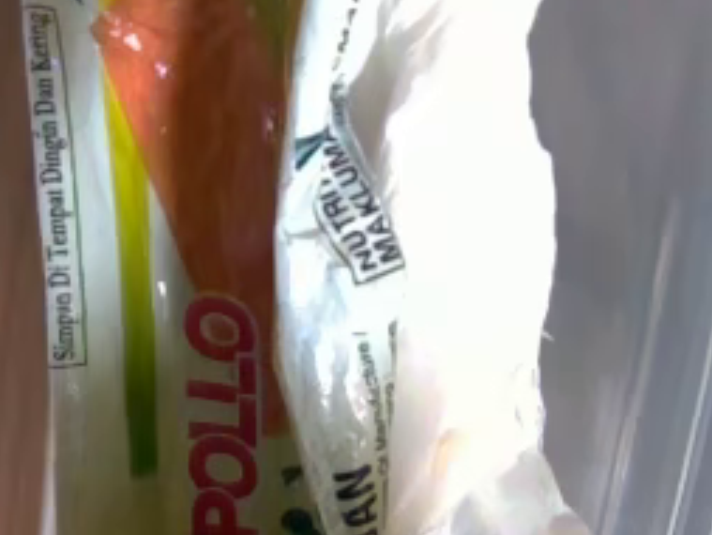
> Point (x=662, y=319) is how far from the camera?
25.4 cm
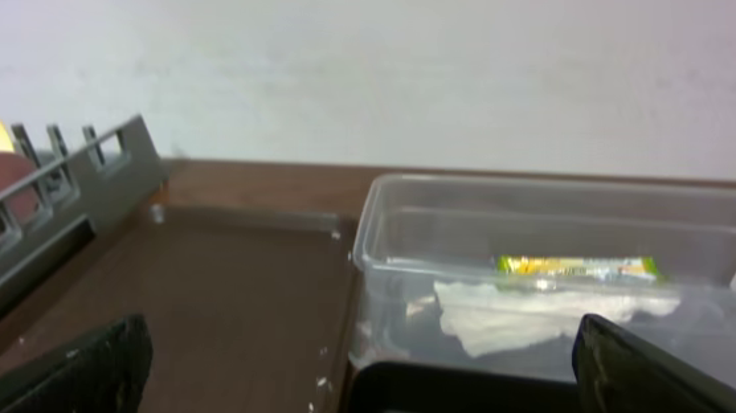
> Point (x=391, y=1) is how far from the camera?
52.1 cm
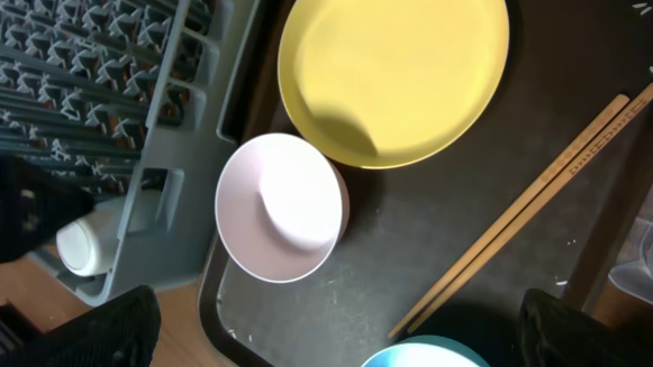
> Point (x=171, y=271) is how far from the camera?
34.8 cm
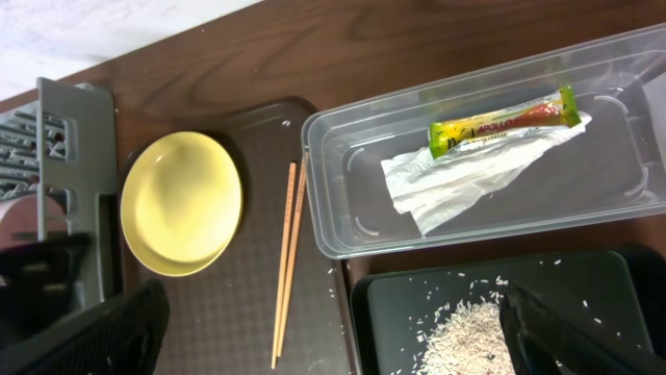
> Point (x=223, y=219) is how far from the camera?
43.2 cm
